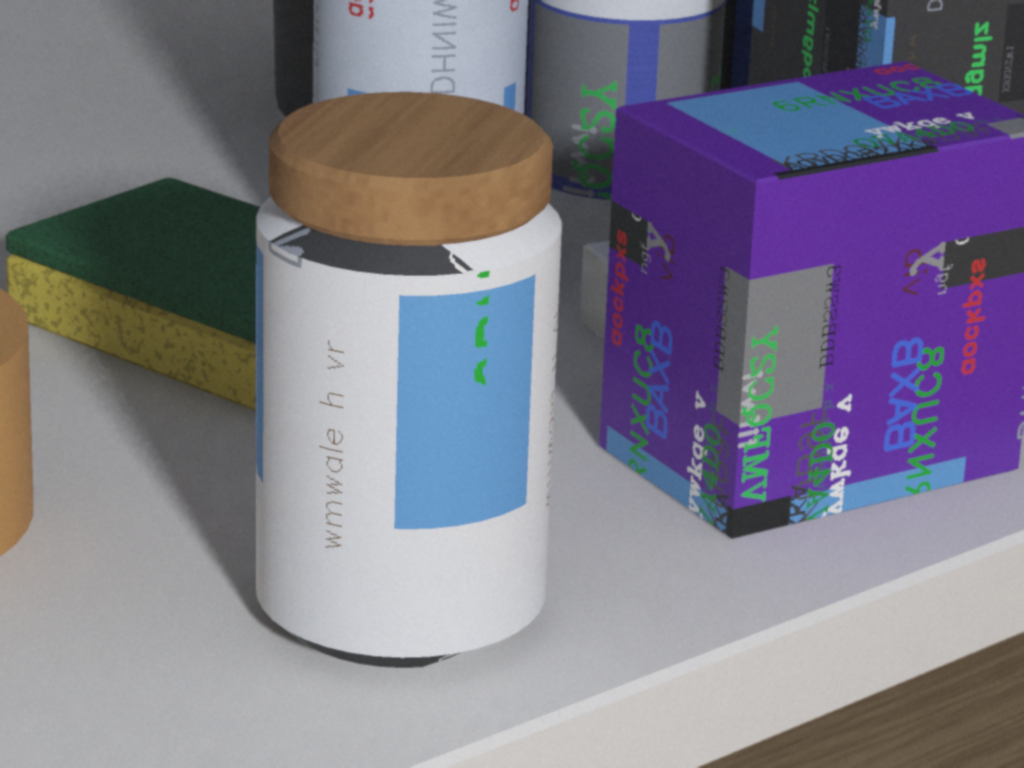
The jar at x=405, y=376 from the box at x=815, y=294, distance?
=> 0.128 metres
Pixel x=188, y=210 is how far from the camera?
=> 0.880 metres
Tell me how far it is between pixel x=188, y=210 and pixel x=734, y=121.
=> 0.191 metres
